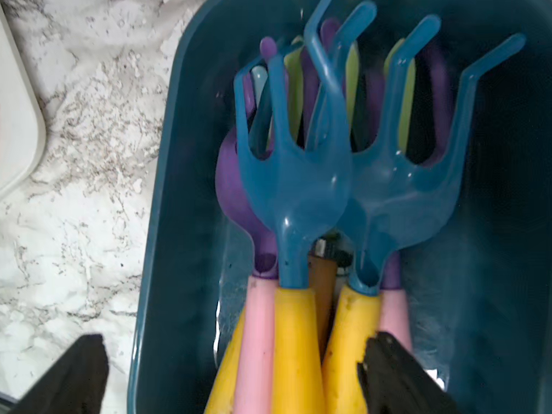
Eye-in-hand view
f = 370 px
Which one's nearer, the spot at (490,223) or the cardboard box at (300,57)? Cardboard box not found.
